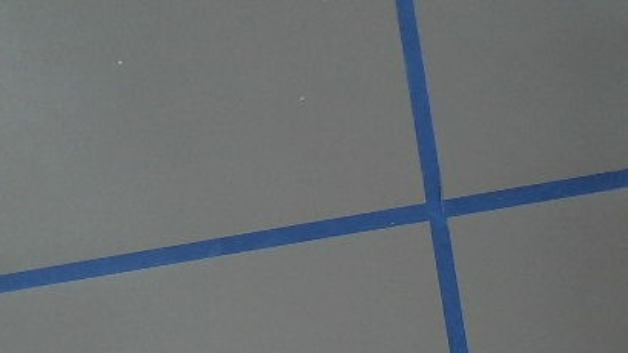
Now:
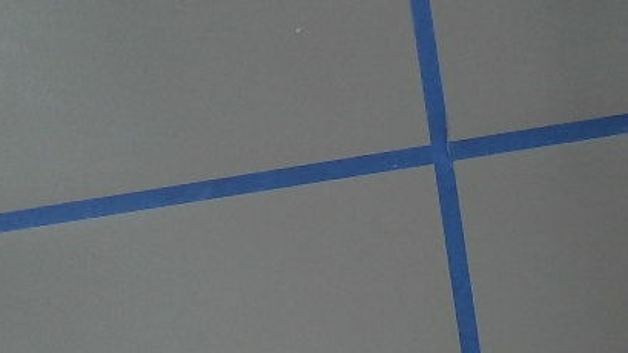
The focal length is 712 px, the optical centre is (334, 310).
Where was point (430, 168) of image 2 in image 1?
[426, 224]
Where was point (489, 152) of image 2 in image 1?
[480, 210]
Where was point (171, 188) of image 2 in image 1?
[184, 245]
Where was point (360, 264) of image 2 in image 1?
[360, 315]
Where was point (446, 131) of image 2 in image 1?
[440, 190]
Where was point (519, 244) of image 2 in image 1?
[510, 295]
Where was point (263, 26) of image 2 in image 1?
[269, 96]
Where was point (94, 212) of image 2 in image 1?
[112, 268]
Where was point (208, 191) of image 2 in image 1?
[218, 247]
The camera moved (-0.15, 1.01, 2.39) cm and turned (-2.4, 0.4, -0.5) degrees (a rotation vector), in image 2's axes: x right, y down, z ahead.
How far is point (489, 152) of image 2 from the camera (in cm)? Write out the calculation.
In image 1: (480, 210)
Lens distortion: small
With the camera's turn undone = (480, 210) rotated by (2.4, -0.4, 0.5) degrees = (477, 181)
Shift in y = 181 − 152 = 29 px
Pixels from centre = 181 − 310 = -129 px
Depth = (focal length × move down − pixels from centre × move ahead) ÷ shift = (712 × 1.01 − (-129) × 2.39) ÷ 29 = (719.12 − (-308.31)) ÷ 29 = 1027.43 ÷ 29 = 35.4 cm
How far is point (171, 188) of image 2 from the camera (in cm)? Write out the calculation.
In image 1: (184, 245)
Lens distortion: small
With the camera's turn undone = (184, 245) rotated by (2.4, -0.4, 0.5) degrees = (179, 213)
Shift in y = 213 − 188 = 25 px
Pixels from centre = 213 − 310 = -97 px
Depth = (focal length × move down − pixels from centre × move ahead) ÷ shift = (712 × 1.01 − (-97) × 2.39) ÷ 25 = (719.12 − (-231.83)) ÷ 25 = 950.95 ÷ 25 = 38.0 cm
